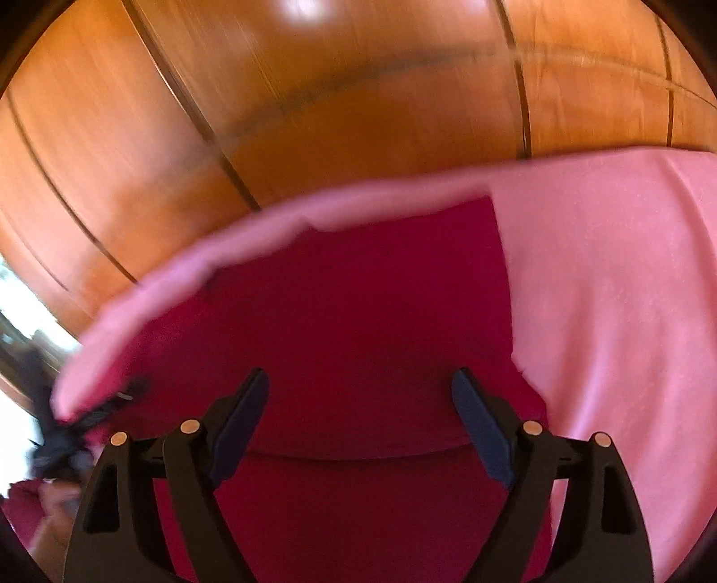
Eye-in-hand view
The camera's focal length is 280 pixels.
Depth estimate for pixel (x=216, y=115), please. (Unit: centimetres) 25.4 cm.
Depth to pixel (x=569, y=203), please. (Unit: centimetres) 18.8 cm.
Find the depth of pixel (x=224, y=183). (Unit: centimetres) 33.4 cm.
